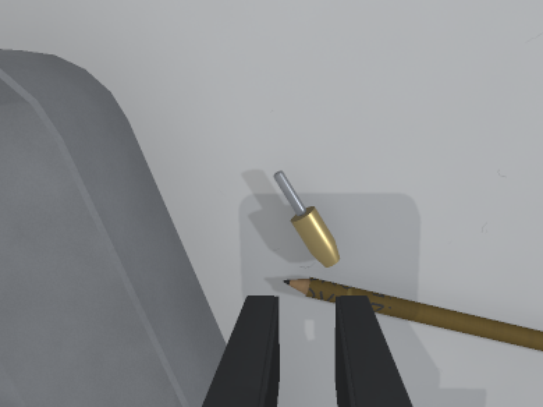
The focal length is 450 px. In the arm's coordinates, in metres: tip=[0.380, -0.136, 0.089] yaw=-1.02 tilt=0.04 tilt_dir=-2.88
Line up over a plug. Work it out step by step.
Plug: at (309, 226)
Going straight down, the gripper lands at: (309, 222)
Gap right in the picture ≈ 0.000 m
Gap up in the picture ≈ -0.001 m
Picture right, in the arm's axes = (cos(yaw), sin(yaw)) = (cos(-1.02), sin(-1.02)) = (0.523, -0.852)
Picture up, in the arm's axes = (-sin(yaw), cos(yaw)) = (0.852, 0.523)
Move = gap right * picture right + gap up * picture up = 0.000 * (0.523, -0.852) + (-0.001) * (0.852, 0.523) = (-0.001, -0.001) m
Target = tip + move = (0.380, -0.136) + (-0.001, -0.001) = (0.379, -0.137) m
Distance to move = sqrt((-0.001)^2 + (-0.001)^2) = 0.001 m
Lined up before the move (within 0.02 m)? 0.001 < 0.02, so yes
